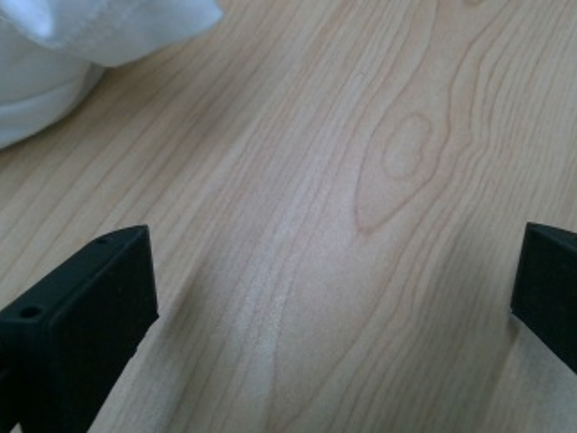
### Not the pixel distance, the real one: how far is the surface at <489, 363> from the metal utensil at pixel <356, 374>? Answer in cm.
Metal utensil not found

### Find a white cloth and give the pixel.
<18, 74>

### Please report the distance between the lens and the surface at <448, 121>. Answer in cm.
12.5

